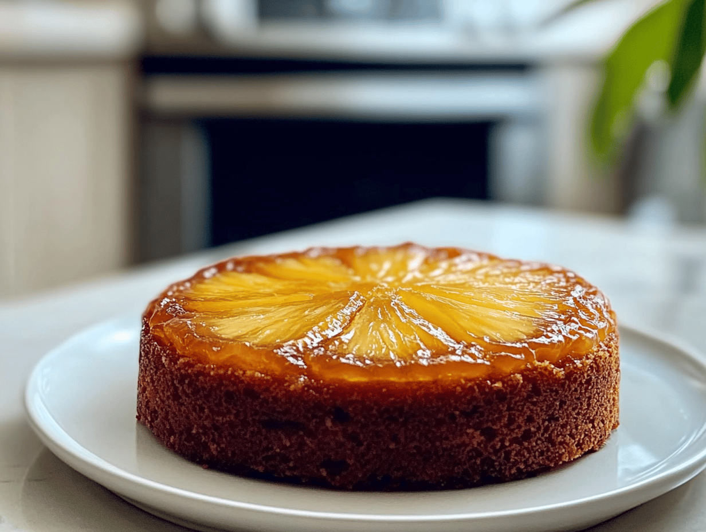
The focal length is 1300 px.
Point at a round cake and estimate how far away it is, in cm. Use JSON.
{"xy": [380, 367], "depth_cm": 52.1}
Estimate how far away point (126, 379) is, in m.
0.628
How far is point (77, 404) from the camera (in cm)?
58.8
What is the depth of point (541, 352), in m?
0.545
